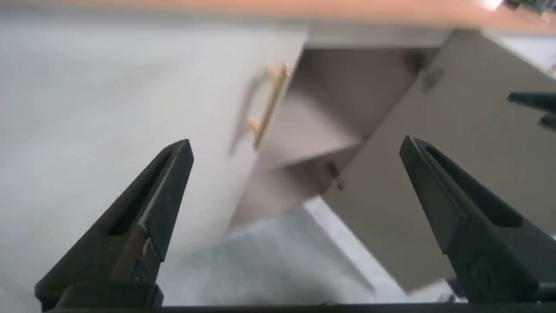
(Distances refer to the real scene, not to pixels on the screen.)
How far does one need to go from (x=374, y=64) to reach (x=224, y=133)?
0.488 metres

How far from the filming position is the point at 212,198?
21.23 inches

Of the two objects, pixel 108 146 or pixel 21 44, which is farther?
pixel 108 146

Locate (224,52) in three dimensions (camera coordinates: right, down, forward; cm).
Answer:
(-4.9, -9.9, 26.2)

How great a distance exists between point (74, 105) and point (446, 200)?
0.847 feet

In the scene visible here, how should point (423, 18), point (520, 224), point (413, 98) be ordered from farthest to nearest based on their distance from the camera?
1. point (413, 98)
2. point (423, 18)
3. point (520, 224)

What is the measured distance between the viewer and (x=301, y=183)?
3.154 ft

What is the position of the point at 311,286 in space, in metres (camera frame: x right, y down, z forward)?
(0.106, 0.399, 0.894)

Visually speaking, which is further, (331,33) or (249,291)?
(249,291)

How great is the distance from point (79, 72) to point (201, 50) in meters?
0.094

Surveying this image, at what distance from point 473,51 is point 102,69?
605 millimetres

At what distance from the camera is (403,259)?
81.6 cm

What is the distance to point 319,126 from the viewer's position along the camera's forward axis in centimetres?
74.0

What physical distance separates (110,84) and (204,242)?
1.875ft

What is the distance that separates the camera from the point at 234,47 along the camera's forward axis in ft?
0.862

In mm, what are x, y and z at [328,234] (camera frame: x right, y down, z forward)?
(185, 270, 1032)

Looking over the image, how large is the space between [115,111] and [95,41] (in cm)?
7.0

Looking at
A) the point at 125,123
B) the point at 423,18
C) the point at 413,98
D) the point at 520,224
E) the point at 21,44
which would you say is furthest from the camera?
the point at 413,98

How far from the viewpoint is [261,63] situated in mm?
303

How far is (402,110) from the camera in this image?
664 millimetres

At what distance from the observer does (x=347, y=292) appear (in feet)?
3.025

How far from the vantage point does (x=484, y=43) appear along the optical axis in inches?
20.15

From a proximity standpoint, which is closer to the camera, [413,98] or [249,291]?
[413,98]
